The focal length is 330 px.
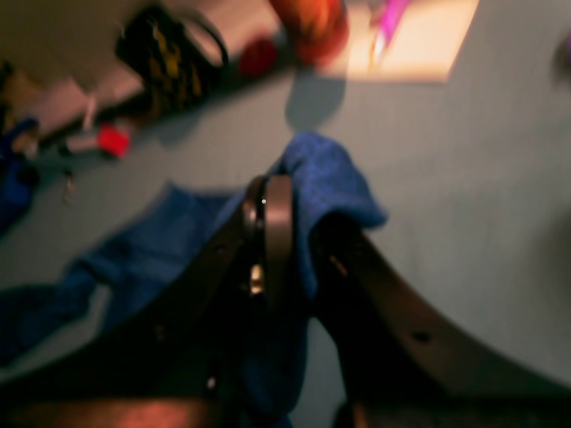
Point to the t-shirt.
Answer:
(319, 172)

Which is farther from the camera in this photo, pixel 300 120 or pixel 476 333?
pixel 300 120

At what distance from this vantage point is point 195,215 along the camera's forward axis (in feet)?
1.095

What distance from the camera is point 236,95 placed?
1.239ft

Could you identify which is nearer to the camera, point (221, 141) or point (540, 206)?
point (540, 206)

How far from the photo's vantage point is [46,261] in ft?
1.512

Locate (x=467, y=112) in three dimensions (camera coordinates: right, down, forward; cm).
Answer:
(13.6, -7.6, 24.1)

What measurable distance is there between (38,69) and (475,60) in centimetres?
67.5

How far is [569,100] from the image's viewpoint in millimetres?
211

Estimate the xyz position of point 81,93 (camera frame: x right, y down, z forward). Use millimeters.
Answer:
(-372, -221, 597)

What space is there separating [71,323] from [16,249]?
23.7 cm

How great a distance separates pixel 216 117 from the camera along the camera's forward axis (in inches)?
15.08

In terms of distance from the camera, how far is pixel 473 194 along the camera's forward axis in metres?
0.218

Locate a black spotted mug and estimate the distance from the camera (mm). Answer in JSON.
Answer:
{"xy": [171, 47], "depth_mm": 370}

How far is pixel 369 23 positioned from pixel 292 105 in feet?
0.361

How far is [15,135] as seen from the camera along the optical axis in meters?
0.643

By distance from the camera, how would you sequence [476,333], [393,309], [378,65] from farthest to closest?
1. [378,65]
2. [476,333]
3. [393,309]

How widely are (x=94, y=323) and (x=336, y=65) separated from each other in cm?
37.4

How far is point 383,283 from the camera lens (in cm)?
7.0

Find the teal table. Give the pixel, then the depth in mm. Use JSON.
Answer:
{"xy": [504, 195], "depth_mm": 208}
